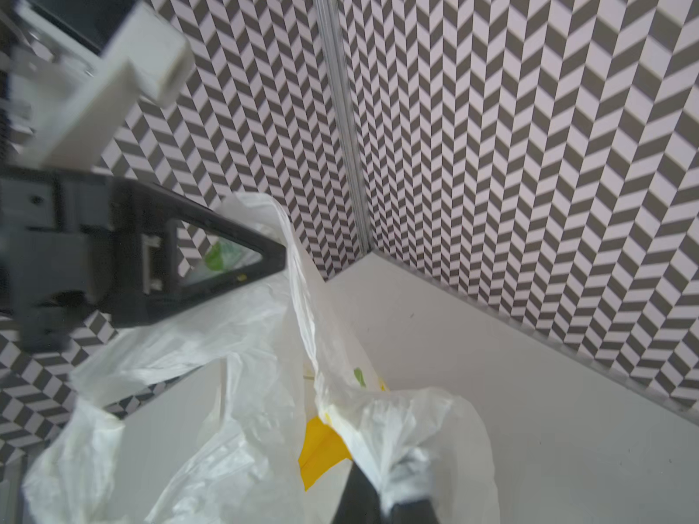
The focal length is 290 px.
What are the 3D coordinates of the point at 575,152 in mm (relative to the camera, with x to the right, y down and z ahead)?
(274, -124, 347)

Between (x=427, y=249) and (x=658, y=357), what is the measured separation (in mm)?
378

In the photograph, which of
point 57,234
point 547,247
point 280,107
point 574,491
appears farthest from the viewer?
point 280,107

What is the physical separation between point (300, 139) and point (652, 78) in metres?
0.524

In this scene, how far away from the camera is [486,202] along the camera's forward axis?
18.54 inches

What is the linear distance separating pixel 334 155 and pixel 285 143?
124 millimetres

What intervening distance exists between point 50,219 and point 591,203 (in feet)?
1.598

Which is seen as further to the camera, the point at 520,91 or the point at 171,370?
the point at 520,91

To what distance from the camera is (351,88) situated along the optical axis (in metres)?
0.599

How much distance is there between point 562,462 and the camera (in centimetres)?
36.3

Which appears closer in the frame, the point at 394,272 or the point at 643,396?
the point at 643,396

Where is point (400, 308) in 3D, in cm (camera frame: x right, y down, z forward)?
(10.7, 9.1, 60.4)

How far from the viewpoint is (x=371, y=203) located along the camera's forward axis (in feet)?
2.369

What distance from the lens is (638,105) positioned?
11.36 inches

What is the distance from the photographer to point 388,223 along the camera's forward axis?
0.707m

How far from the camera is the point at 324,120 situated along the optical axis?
62.6cm

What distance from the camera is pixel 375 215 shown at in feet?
2.409
